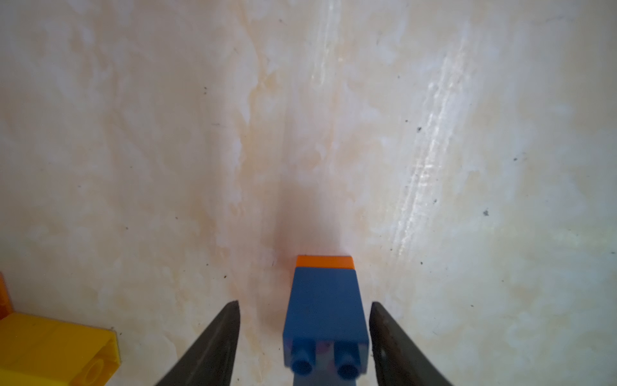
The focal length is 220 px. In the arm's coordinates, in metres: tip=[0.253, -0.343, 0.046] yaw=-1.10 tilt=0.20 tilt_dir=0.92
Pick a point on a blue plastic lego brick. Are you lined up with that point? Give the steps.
Blue plastic lego brick: pixel (324, 333)
Going straight down, the gripper lands at: (304, 311)
Gap right in the picture: about 0.008 m
Gap up in the picture: about 0.005 m, after correcting for the viewing angle (in raw pixels, the point is below the landing spot)
Picture right, in the arm's axes = (cos(yaw), sin(yaw)) = (cos(-1.10), sin(-1.10)) = (0.454, -0.891)
Picture up, in the arm's axes = (-sin(yaw), cos(yaw)) = (0.891, 0.454)
Move = gap right * picture right + gap up * picture up = 0.008 * (0.454, -0.891) + 0.005 * (0.891, 0.454) = (0.008, -0.005) m
Goal = tip + move = (0.253, -0.343) + (0.008, -0.005) = (0.261, -0.348) m
Distance to move = sqrt(0.008^2 + (-0.005)^2) = 0.009 m
Lined up (within 0.02 m)? 0.009 < 0.02, so yes
